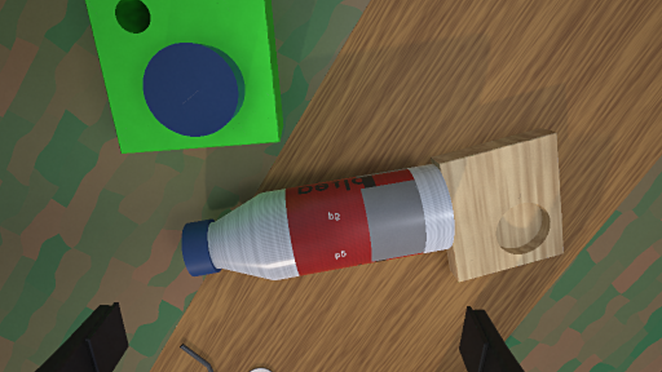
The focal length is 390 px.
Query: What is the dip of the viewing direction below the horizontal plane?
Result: 71 degrees.
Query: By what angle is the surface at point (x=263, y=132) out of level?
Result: 0 degrees.
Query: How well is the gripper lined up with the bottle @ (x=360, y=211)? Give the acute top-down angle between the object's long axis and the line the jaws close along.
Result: 10 degrees.
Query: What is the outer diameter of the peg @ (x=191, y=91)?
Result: 1.4 inches.
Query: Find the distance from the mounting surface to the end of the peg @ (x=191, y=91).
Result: 0.8 inches.
